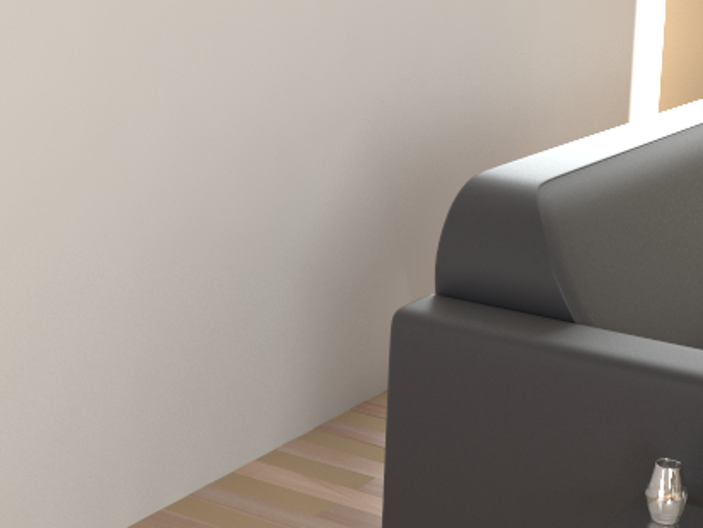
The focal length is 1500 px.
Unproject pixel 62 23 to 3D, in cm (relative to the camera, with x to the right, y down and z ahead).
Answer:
(-55, -45, 280)

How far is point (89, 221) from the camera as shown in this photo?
2974 mm

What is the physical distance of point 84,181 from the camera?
9.64 feet

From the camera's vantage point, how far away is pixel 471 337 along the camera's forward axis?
252 centimetres

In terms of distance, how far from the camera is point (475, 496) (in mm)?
2575

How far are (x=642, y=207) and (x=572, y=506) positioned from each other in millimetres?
696

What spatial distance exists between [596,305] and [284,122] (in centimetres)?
111

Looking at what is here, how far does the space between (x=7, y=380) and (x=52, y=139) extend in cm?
46

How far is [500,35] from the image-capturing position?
439cm

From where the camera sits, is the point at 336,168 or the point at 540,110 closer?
the point at 336,168

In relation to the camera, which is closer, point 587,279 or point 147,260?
point 587,279

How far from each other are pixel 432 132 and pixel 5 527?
172 cm

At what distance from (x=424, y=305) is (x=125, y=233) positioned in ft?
2.45

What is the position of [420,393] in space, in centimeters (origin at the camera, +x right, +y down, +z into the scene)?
(12, 22, 259)

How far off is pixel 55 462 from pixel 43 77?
771mm

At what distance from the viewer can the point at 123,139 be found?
3016 millimetres

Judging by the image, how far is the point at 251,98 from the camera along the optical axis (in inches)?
133

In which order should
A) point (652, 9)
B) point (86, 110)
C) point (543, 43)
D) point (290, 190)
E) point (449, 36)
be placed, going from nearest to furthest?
point (86, 110)
point (290, 190)
point (449, 36)
point (543, 43)
point (652, 9)

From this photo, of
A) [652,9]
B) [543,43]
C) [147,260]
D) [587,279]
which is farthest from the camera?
[652,9]

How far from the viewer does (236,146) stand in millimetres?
3351

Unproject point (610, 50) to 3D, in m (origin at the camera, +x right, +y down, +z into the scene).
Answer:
(0.89, -0.73, 5.12)

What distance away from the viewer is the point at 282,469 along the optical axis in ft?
11.8

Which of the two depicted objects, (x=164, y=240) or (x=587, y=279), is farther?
(x=164, y=240)
